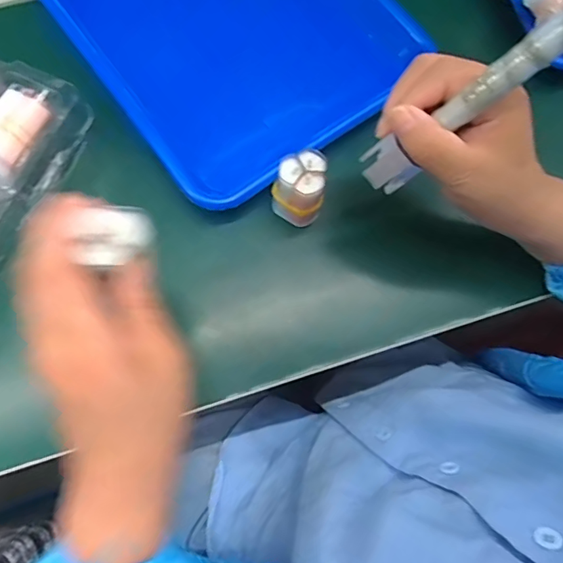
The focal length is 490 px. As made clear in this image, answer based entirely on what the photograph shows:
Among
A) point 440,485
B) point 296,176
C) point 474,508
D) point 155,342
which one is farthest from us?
point 296,176

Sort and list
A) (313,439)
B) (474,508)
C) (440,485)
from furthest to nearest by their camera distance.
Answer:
(313,439) > (440,485) > (474,508)

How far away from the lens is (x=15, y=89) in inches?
13.65

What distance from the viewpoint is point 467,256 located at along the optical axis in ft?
1.321

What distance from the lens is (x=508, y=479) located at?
11.28 inches

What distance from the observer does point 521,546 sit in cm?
24.8

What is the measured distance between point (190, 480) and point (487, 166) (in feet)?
1.260

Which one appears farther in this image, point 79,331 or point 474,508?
point 474,508

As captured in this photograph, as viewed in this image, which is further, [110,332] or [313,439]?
[313,439]

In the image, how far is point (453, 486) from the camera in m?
0.296

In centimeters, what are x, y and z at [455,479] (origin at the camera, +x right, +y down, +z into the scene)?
(10.4, 11.8, 30.4)

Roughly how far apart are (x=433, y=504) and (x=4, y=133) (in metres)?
0.362

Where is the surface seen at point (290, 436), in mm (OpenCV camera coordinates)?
(8, 152, 492)

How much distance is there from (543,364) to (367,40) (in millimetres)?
330

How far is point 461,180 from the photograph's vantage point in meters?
0.293

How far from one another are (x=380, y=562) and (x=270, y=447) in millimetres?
242

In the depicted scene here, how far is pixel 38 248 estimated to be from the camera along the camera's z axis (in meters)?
0.223

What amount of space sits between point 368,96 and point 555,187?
0.808 ft

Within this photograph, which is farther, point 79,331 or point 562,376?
point 562,376

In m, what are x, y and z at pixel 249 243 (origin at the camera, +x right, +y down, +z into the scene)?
(-0.030, -0.035, 0.451)

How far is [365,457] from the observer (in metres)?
0.377

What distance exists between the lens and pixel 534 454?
0.949ft

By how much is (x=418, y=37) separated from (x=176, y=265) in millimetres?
298
